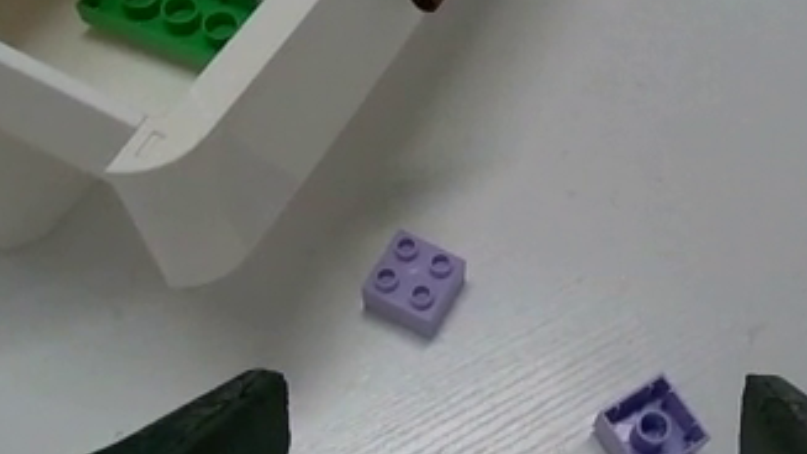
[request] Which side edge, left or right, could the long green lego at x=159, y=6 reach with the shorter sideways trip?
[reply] left
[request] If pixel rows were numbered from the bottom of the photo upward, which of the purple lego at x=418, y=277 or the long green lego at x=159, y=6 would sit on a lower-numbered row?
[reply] the purple lego
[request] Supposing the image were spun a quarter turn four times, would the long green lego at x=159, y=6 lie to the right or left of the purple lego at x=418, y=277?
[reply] left
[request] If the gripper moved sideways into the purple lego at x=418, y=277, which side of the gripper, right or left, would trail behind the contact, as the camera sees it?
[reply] right
